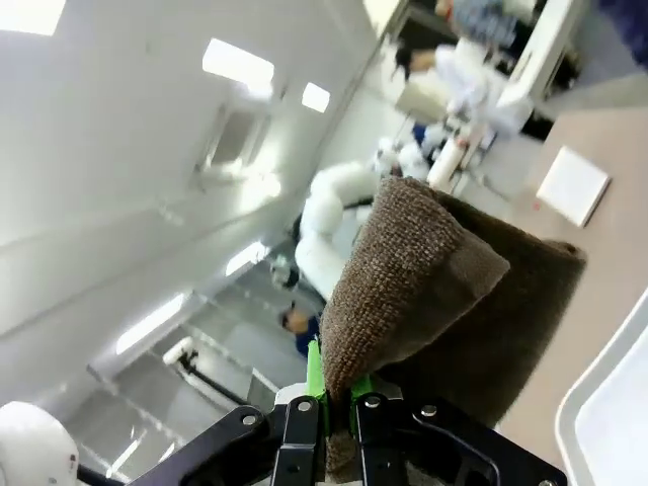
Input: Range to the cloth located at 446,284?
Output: Seen from the camera, the cloth located at 446,284 lies at a depth of 104 millimeters.
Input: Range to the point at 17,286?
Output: Seen from the camera, the point at 17,286 lies at a depth of 1475 millimeters.
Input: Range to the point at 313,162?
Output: Seen from the camera, the point at 313,162 lies at a depth of 5443 millimeters.
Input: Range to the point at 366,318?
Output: Seen from the camera, the point at 366,318 lies at a depth of 107 millimeters.
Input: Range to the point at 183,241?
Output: Seen from the camera, the point at 183,241 lies at a depth of 3140 millimeters.
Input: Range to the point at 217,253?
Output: Seen from the camera, the point at 217,253 lies at a depth of 3999 millimeters.
